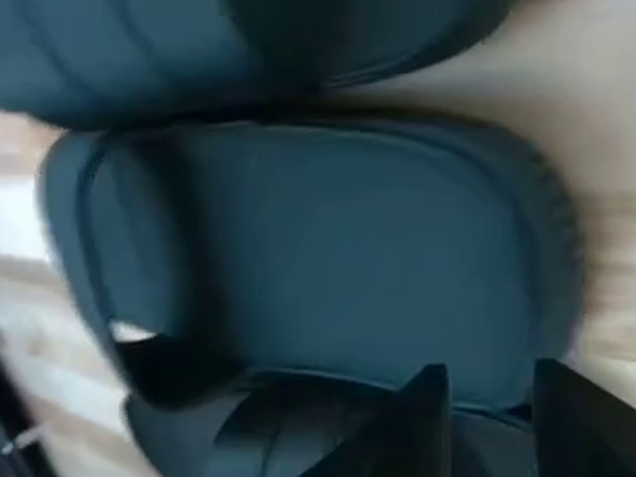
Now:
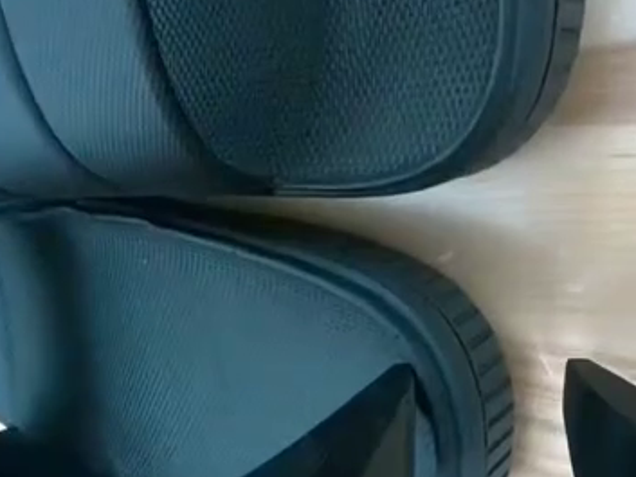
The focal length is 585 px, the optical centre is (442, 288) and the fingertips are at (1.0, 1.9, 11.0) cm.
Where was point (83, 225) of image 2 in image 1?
[197, 137]
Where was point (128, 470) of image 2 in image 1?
[258, 352]
